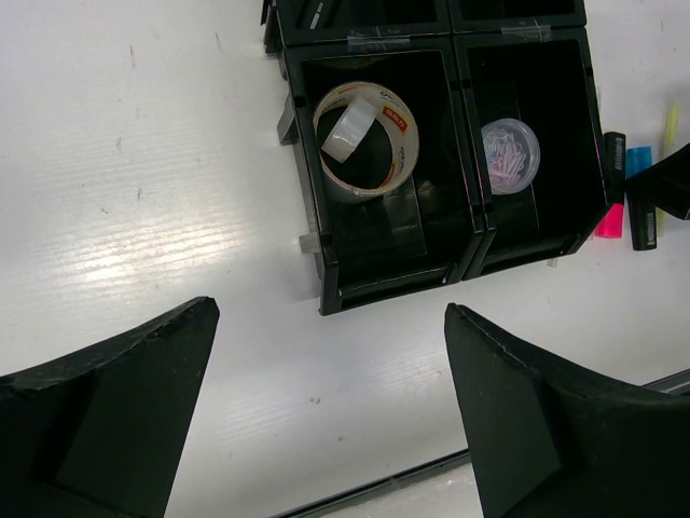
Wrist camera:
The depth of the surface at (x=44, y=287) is 29.7 cm.
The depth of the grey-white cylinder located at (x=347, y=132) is 30.2 cm.
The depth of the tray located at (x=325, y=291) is 29.5 cm.
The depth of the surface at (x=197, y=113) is 32.4 cm.
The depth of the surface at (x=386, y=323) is 36.6 cm.
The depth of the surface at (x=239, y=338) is 33.3 cm.
